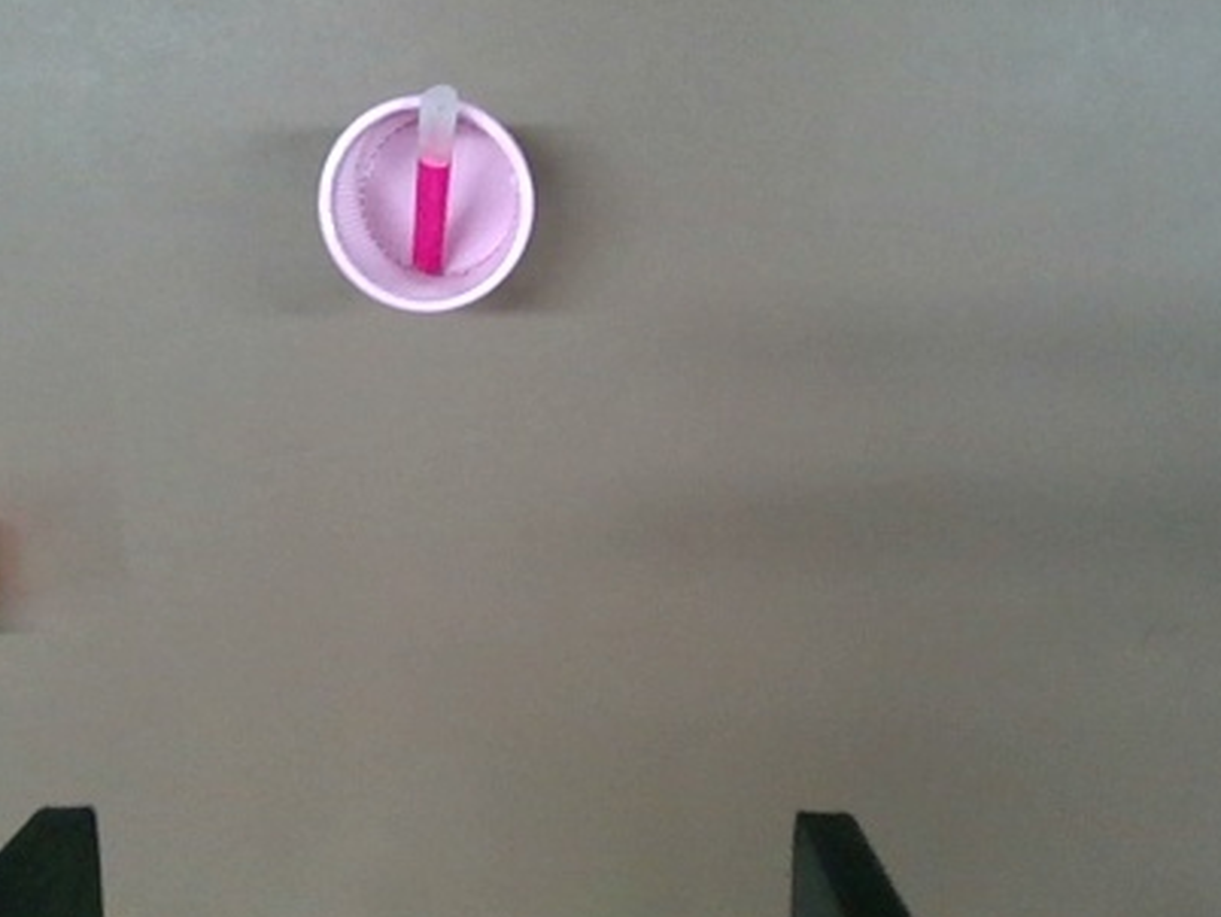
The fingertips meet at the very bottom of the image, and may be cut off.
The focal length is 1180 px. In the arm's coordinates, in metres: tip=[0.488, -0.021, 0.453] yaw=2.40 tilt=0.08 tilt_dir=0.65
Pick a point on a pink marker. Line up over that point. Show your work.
Pink marker: pixel (441, 104)
Where the gripper would land: (515, 413)
Error right in the image: about -0.025 m
Error up in the image: about 0.144 m
Image right, in the arm's axes = (cos(yaw), sin(yaw)) = (cos(2.40), sin(2.40)) = (-0.737, 0.675)
Image up, in the arm's axes = (-sin(yaw), cos(yaw)) = (-0.675, -0.737)
Move = error right * image right + error up * image up = -0.025 * (-0.737, 0.675) + 0.144 * (-0.675, -0.737) = (-0.079, -0.123) m
Target = tip + move = (0.488, -0.021) + (-0.079, -0.123) = (0.409, -0.144) m
Distance to move = sqrt((-0.079)^2 + (-0.123)^2) = 0.146 m
Already lined up (within 0.02 m)? 0.146 >= 0.02, so no
